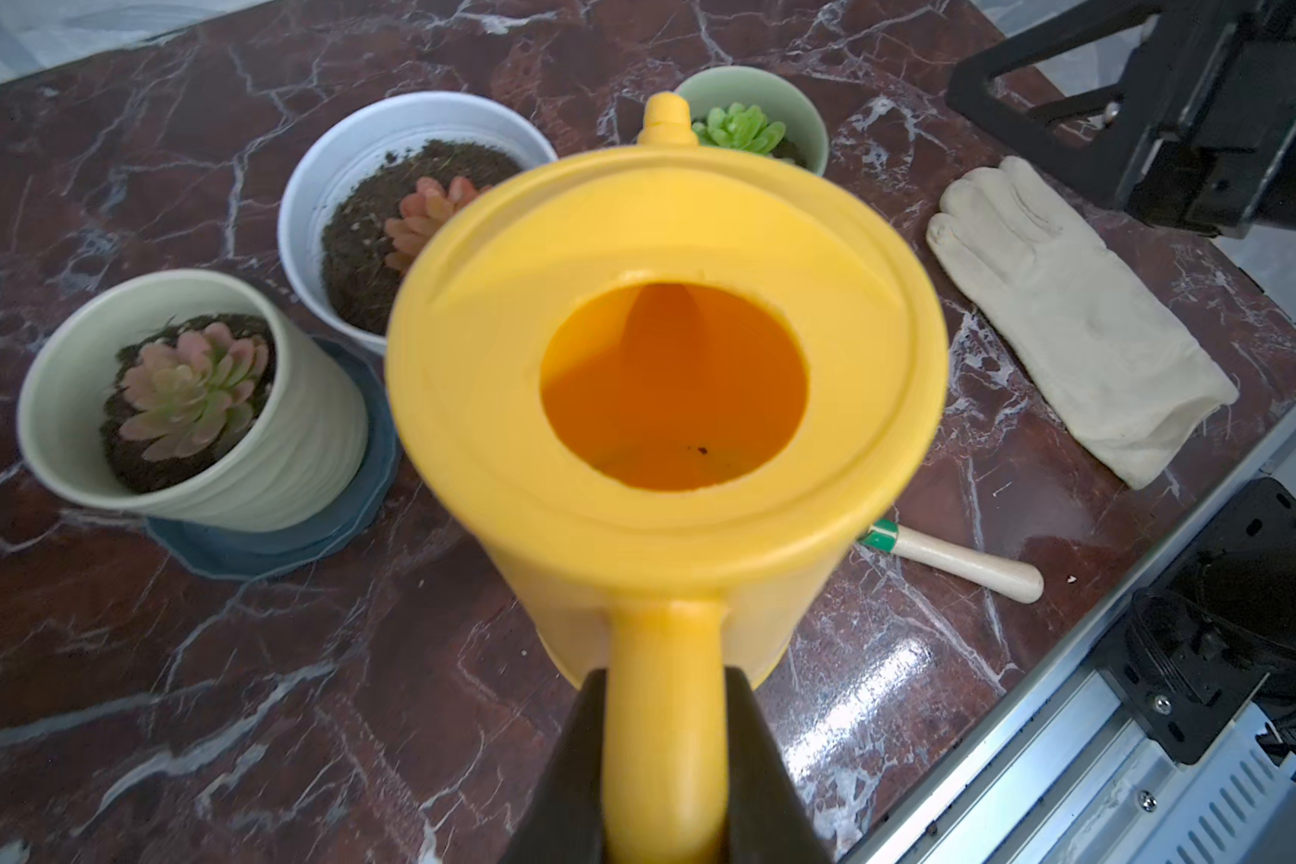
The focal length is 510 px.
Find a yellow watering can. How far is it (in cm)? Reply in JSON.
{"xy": [745, 288], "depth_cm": 8.8}
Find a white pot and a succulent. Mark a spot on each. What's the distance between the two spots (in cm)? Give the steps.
White pot: pixel (289, 466), depth ≈ 24.6 cm
Succulent: pixel (188, 386), depth ≈ 22.9 cm
Difference in the image plane ≈ 4.8 cm
Depth difference = 24.6 - 22.9 = 1.7 cm
Total distance = √(difference in the image plane² + depth difference²) = √(4.8² + 1.7²) = 5.1 cm
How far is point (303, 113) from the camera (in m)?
0.393
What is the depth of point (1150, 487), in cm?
36.3
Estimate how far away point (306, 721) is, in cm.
27.1
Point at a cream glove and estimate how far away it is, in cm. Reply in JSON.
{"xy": [1126, 374], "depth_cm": 38.5}
